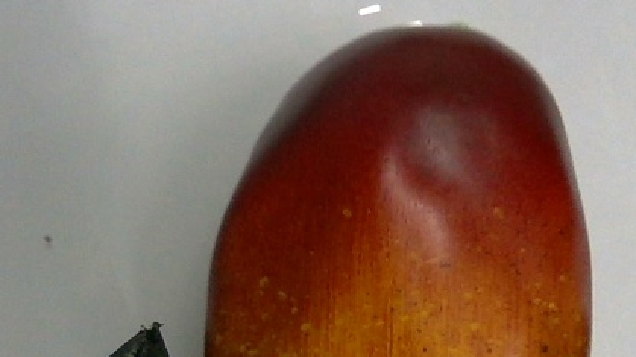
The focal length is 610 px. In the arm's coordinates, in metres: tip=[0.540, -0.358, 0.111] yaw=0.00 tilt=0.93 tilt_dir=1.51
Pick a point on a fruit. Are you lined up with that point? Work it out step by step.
Fruit: at (399, 319)
Spot straight below the gripper: (409, 335)
Error right in the image ≈ -0.005 m
Error up in the image ≈ -0.003 m
Image right, in the arm's axes = (cos(yaw), sin(yaw)) = (cos(0.00), sin(0.00)) = (1.000, 0.000)
Image up, in the arm's axes = (-sin(yaw), cos(yaw)) = (0.000, 1.000)
Move = error right × image right + error up × image up = -0.005 × (1.000, 0.000) + (-0.003) × (0.000, 1.000) = (-0.005, -0.003) m
Target = tip + move = (0.540, -0.358) + (-0.005, -0.003) = (0.535, -0.361) m
Length of the move = √((-0.005)² + (-0.003)²) = 0.006 m
Lined up (within 0.02 m)? 0.006 < 0.02, so yes
